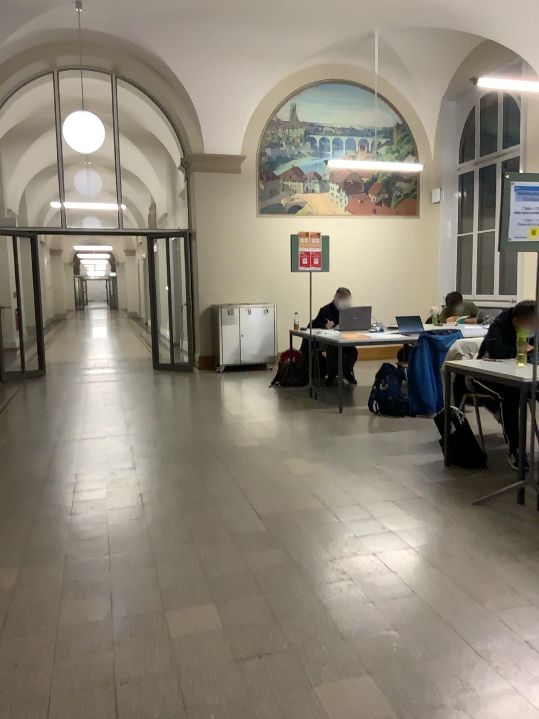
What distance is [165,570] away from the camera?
2658 millimetres

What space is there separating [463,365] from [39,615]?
9.17ft

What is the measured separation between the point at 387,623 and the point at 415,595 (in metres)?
0.25

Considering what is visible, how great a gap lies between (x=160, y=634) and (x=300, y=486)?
1.69 metres

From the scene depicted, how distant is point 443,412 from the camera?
419cm

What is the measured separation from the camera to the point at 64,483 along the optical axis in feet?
12.8

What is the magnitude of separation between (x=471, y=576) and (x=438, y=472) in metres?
1.40

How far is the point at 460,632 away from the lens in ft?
7.07

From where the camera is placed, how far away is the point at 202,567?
2.68 metres

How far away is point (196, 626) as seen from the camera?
223 cm

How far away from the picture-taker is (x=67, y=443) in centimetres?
479

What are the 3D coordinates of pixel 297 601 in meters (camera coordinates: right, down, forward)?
(0.12, 0.99, 2.38)

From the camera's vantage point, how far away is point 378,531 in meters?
3.05

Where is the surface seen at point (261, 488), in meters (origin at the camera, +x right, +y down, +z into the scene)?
(-0.04, 0.85, 3.70)

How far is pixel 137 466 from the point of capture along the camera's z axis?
4188mm

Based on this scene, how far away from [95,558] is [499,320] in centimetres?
304

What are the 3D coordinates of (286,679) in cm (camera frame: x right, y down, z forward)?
(6, 105, 192)
